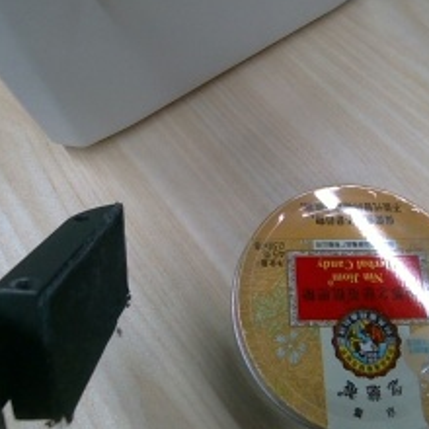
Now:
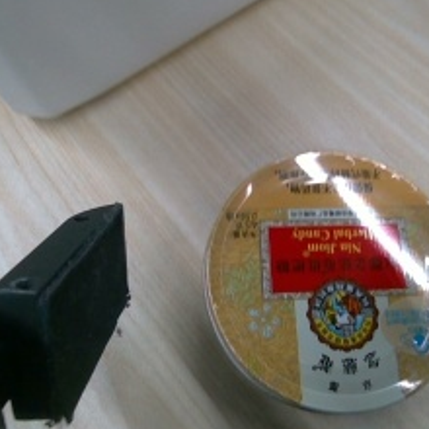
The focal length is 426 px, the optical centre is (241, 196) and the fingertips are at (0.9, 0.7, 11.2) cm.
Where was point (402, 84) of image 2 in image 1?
[420, 120]
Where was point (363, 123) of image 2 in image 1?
[383, 157]
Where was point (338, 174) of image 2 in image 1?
[361, 207]
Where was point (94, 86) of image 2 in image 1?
[127, 119]
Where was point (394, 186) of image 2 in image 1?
[415, 219]
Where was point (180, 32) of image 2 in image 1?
[208, 68]
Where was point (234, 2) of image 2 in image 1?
[260, 42]
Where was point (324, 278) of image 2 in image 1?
[348, 307]
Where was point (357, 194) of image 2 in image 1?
[379, 226]
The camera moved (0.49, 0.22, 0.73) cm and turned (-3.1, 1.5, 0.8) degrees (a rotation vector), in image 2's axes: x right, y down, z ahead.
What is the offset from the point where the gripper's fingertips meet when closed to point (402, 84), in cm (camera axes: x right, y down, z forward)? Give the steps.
In image 1: (420, 120)
Lens distortion: small
Corrected for the turn = (420, 120) rotated by (3.1, -1.5, -0.8) degrees = (408, 94)
Shift in y = 94 - 84 = 10 px
Pixels from centre = 94 - 196 = -102 px
Depth = (focal length * move down - pixels from centre * move ahead) / shift = (426 * 0.22 - (-102) * 0.73) / 10 = (93.72 - (-74.46)) / 10 = 168.18 / 10 = 16.8 cm
Right of the camera = (x - centre x) * depth / focal length = (402 - 241) * 16.8 / 426 = 6.3 cm
Down from the camera = (y - centre y) * depth / focal length = (84 - 196) * 16.8 / 426 = -4.4 cm
From the fingertips = (right, down, depth) - fingertips = (6.3, -4.4, 16.8) - (0.9, 0.7, 11.2) = (5.4, -5.1, 5.6) cm
Between the fingers? no
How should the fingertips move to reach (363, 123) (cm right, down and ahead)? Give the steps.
In image 1: (383, 157)
Lens distortion: small
Corrected for the turn = (383, 157) rotated by (3.1, -1.5, -0.8) degrees = (371, 132)
Shift in y = 132 - 123 = 9 px, too small to triangulate
Depth by eye ~ 15.7 cm
Right of the camera = (x - centre x) * depth / focal length = (363 - 241) * 15.7 / 426 = 4.5 cm
Down from the camera = (y - centre y) * depth / focal length = (123 - 196) * 15.7 / 426 = -2.7 cm
From the fingertips = (right, down, depth) - fingertips = (4.5, -2.7, 15.7) - (0.9, 0.7, 11.2) = (3.6, -3.4, 4.5) cm
Between the fingers? no
